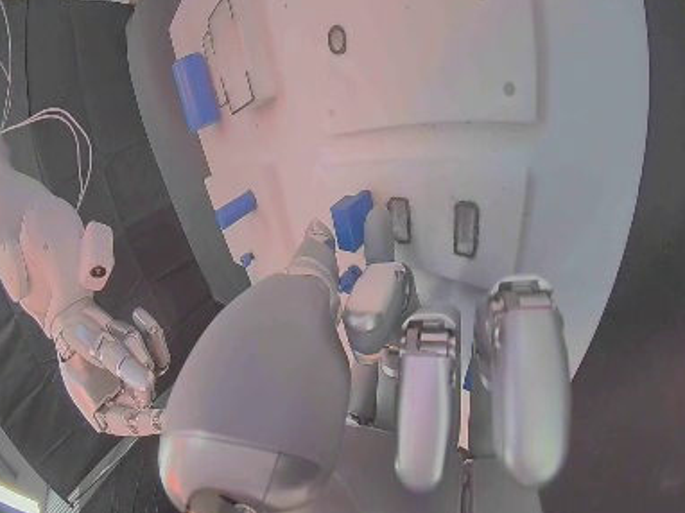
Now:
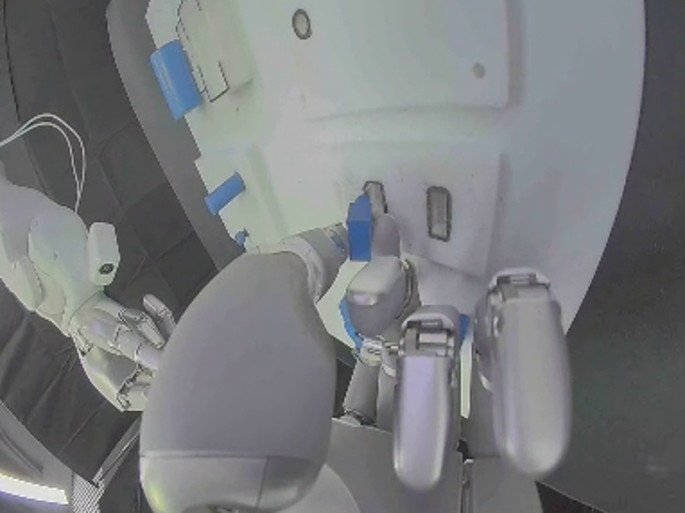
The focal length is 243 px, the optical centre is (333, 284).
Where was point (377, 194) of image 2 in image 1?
[401, 211]
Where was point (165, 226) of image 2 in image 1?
[164, 250]
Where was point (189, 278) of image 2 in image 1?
[184, 305]
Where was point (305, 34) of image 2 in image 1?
[340, 50]
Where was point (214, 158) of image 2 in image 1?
[226, 175]
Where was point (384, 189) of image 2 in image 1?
[409, 205]
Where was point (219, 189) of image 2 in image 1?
[229, 205]
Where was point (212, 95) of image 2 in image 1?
[234, 107]
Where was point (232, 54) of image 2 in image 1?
[260, 66]
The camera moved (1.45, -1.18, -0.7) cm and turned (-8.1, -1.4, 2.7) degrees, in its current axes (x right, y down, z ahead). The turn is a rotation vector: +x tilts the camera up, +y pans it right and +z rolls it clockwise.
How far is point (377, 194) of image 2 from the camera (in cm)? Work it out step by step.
Match in image 1: (401, 211)
Lens distortion: too large to triangulate
Depth ≈ 12.5 cm
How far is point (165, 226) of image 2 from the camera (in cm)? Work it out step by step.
Match in image 1: (164, 250)
Lens distortion: too large to triangulate
Depth ≈ 97.0 cm
